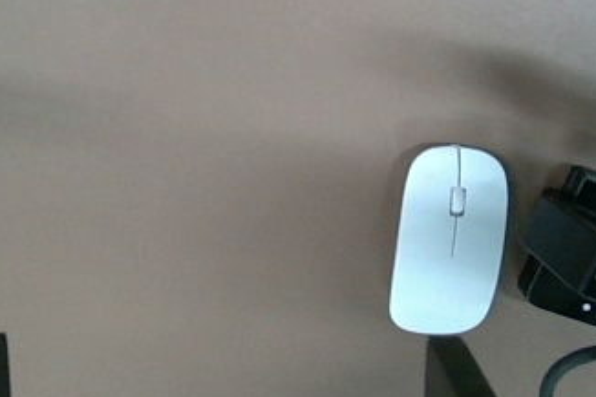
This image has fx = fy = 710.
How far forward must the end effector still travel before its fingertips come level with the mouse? 0.211 meters
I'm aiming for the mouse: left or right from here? right
